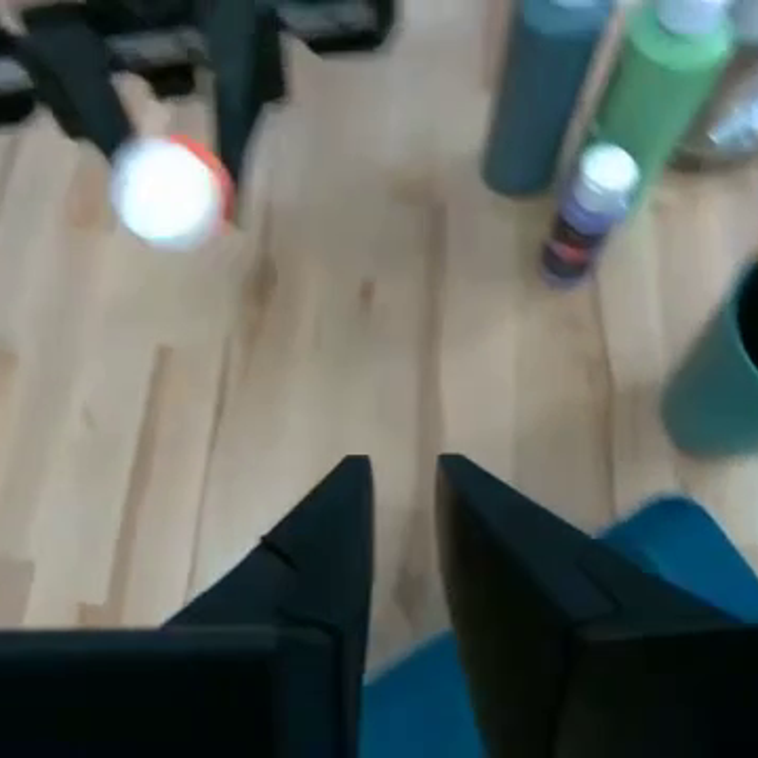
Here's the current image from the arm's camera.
- If the teal cup rolls and bumps the small purple bottle at (592, 209), does the small purple bottle at (592, 209) get pushed right or left as the camera sees it?
- left
- Spin the picture half a turn in its own plane. Which side of the small purple bottle at (592, 209) is the teal cup on then, left or right?
- left
